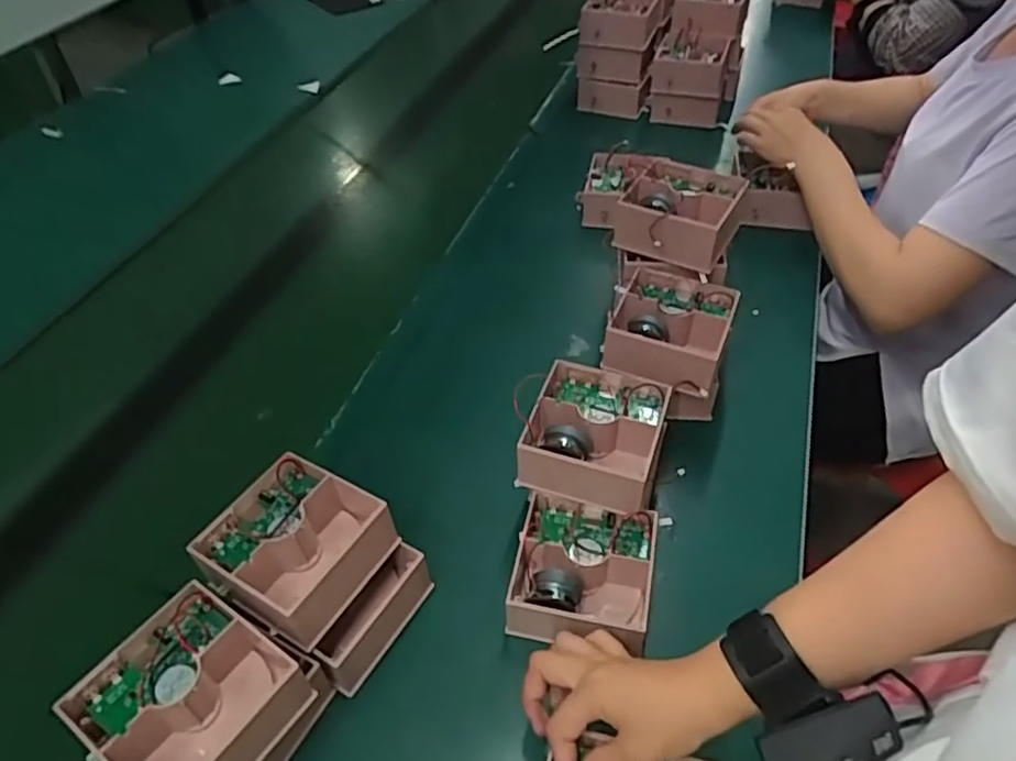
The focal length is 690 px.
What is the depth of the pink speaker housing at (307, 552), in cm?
50.1
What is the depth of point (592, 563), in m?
0.51
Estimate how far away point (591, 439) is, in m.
0.54
